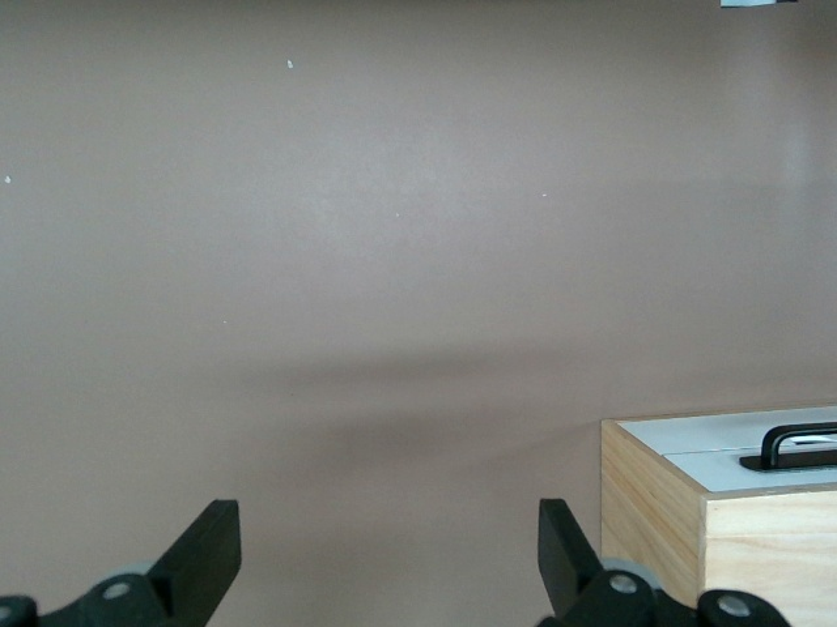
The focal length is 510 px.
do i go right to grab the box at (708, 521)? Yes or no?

Yes.

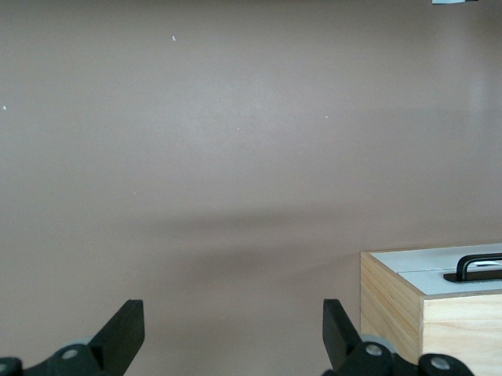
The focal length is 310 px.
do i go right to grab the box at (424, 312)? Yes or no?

Yes.

